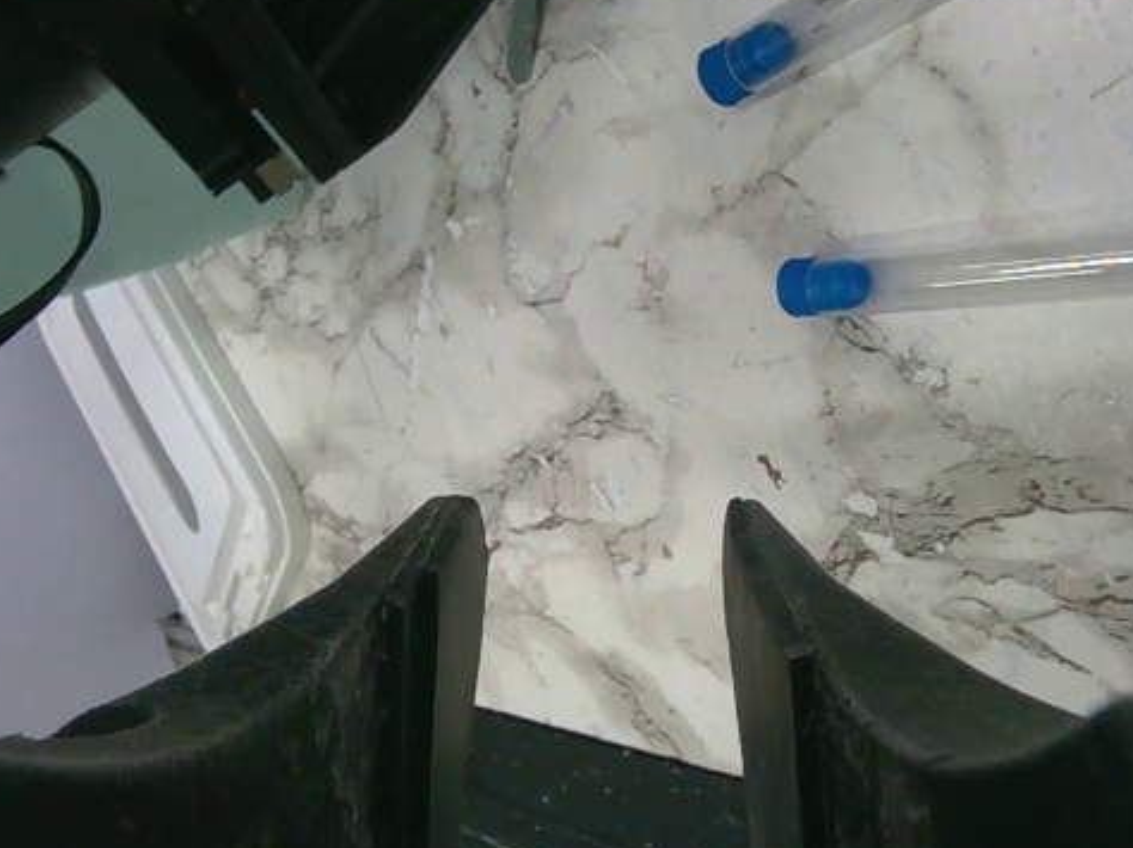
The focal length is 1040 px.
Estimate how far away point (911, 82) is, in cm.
19.5
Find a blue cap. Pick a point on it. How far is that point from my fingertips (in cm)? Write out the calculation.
Where the fingertips would meet: pixel (600, 523), depth: about 14.9 cm
Blue cap: pixel (823, 287), depth: about 21.0 cm
Ahead = object depth - fingertip depth = 21.0 - 14.9 = 6.1 cm
Right of the fingertips: about 4.3 cm
Down from the fingertips: about -4.0 cm
Total distance = sqrt(ahead^2 + right^2 + down^2) = sqrt(6.1^2 + 4.3^2 + (-4.0)^2) = 8.5 cm
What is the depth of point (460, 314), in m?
0.333
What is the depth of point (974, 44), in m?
0.184
